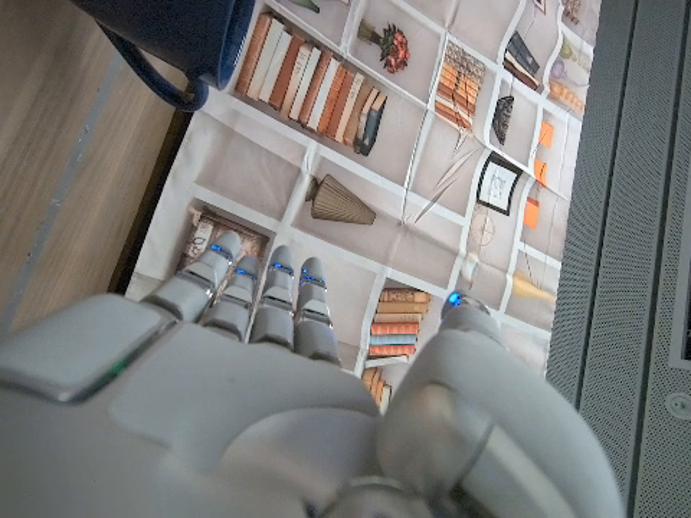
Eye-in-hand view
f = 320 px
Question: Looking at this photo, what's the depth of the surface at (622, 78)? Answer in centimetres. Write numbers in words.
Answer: One hundred fifty-eight centimetres.

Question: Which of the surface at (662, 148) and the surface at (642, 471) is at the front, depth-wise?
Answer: The surface at (642, 471).

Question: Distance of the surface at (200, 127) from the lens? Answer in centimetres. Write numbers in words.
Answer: Forty-nine centimetres.

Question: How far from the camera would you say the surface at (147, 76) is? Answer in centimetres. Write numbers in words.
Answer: Twenty-three centimetres.

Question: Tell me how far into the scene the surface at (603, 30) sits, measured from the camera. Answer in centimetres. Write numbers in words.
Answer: One hundred seventy-eight centimetres.

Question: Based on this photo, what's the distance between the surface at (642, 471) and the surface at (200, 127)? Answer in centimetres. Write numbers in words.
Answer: One hundred fifty-four centimetres.

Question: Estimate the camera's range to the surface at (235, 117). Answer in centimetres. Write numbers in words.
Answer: Fifty-one centimetres.

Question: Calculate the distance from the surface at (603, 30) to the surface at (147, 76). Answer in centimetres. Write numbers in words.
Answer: Two hundred thirty-eight centimetres.

